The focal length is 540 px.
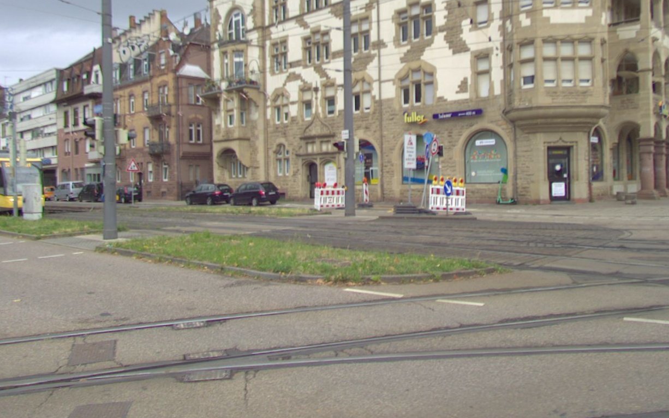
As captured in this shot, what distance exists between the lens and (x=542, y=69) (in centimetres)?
2481

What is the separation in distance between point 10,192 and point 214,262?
23.5 meters

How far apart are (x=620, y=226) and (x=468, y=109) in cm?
1416

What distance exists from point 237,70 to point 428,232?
34870 mm

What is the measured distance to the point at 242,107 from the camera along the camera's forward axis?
40.9 metres

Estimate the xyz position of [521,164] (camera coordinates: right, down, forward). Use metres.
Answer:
(9.22, -2.13, 26.60)

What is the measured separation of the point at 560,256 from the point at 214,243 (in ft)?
22.3

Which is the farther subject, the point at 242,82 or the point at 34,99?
the point at 34,99

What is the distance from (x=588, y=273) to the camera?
8.26m

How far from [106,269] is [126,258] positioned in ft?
4.27

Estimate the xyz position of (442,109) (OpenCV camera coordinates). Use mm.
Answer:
(5941, -5308, 29546)

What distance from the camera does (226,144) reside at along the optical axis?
41.5 m

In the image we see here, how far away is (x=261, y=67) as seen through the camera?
3976cm

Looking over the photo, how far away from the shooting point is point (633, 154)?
3266cm

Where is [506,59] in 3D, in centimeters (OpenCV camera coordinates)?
(852, -722, 2655)

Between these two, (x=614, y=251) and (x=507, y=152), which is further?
(x=507, y=152)

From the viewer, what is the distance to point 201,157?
50329 mm

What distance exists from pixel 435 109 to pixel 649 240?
19.0 meters

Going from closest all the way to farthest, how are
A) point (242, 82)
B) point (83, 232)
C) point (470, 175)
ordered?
point (83, 232)
point (470, 175)
point (242, 82)

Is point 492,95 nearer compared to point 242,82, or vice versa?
point 492,95

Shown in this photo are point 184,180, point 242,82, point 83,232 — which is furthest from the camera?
point 184,180

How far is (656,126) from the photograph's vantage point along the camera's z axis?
95.2 feet

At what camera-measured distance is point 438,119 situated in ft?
97.6
